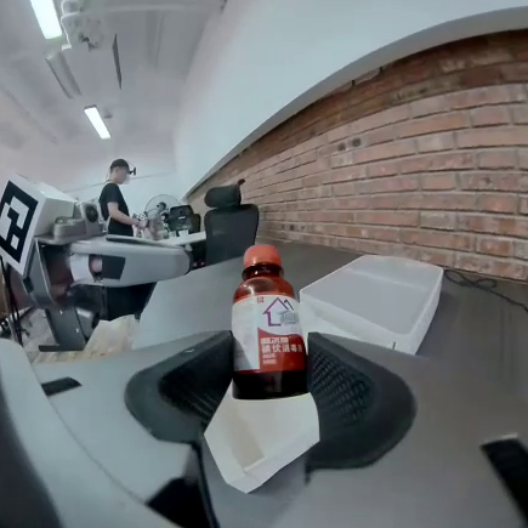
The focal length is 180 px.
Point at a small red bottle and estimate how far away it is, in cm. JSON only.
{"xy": [270, 352], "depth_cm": 9.7}
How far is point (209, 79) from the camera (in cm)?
136.5
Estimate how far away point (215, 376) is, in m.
0.088
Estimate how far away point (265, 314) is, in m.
0.104
